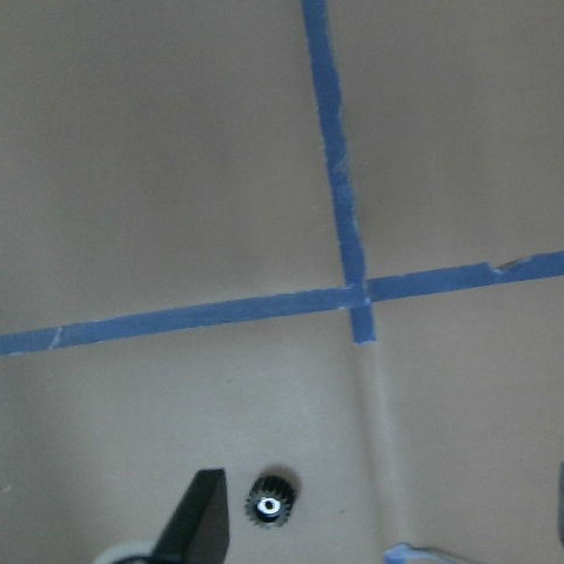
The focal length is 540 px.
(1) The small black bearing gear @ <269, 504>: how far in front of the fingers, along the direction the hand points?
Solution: Around 0.089 metres forward.
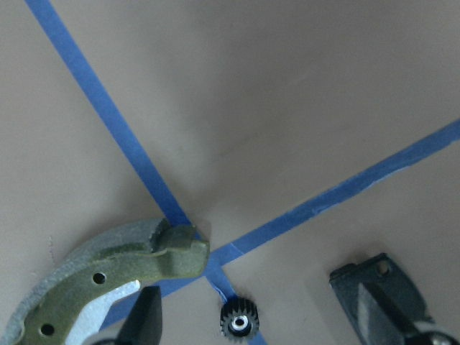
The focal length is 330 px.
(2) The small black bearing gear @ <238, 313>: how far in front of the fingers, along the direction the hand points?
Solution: Around 0.019 metres forward.
